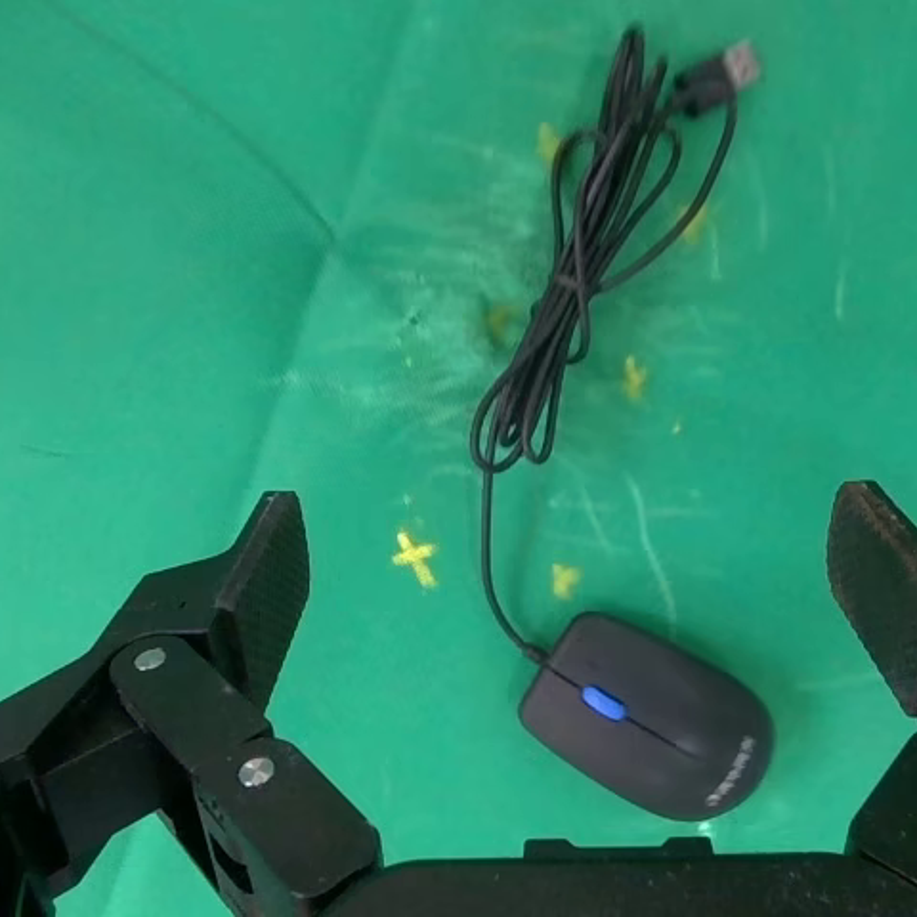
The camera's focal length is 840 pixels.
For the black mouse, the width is 5.7 cm.
